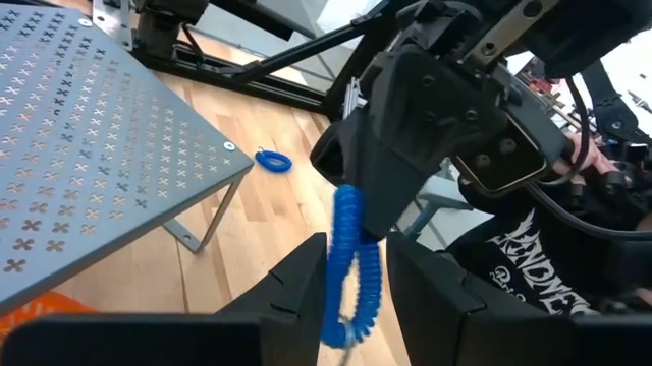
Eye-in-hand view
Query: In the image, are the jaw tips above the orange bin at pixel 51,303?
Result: Yes.
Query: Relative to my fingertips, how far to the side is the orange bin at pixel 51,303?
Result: Roughly 7.3 inches left for the orange bin at pixel 51,303.
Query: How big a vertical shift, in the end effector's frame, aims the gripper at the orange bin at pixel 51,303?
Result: Nudge it 3.4 inches down.
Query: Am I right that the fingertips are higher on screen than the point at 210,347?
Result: Yes.
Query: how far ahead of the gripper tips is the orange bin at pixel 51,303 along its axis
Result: Looks like 2.8 inches.
